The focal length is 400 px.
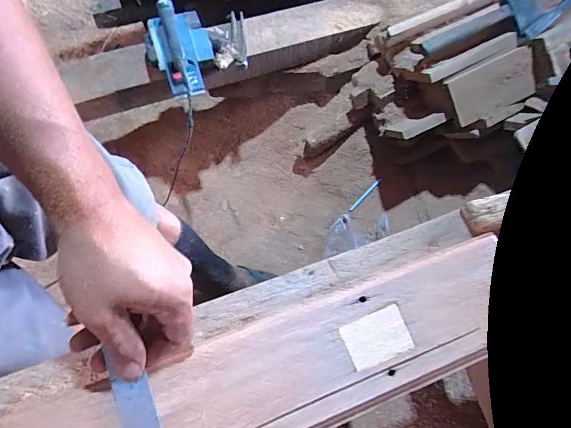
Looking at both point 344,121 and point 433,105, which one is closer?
point 433,105

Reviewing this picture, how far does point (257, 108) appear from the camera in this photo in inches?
50.08

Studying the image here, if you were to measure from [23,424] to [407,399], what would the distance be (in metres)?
0.752

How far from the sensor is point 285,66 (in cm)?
107.4

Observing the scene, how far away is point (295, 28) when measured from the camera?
1.010m

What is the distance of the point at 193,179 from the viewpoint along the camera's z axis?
48.55 inches

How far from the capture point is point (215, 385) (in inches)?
12.26

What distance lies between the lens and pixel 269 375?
1.042 ft

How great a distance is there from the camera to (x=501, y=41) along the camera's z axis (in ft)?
2.580

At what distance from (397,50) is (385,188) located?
35.3 centimetres

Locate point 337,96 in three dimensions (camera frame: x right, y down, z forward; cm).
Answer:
(14.6, -33.1, 111.7)

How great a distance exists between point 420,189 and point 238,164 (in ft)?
1.813

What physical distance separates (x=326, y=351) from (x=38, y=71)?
28.5 cm

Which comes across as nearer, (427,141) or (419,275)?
(419,275)

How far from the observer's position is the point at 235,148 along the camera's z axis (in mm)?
1254

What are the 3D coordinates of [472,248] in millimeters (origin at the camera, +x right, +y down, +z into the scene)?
(174, 32, 367)

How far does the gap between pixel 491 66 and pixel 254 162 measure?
2.243 feet

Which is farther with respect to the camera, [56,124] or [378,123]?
[378,123]

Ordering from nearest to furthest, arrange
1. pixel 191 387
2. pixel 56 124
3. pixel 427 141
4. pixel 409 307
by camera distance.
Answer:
pixel 56 124 → pixel 191 387 → pixel 409 307 → pixel 427 141

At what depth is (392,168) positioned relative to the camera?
41.59 inches

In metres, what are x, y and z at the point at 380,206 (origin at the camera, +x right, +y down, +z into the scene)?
(0.258, -0.022, 1.078)

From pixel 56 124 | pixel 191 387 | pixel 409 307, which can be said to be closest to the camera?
pixel 56 124

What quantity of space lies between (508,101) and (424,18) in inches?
10.00
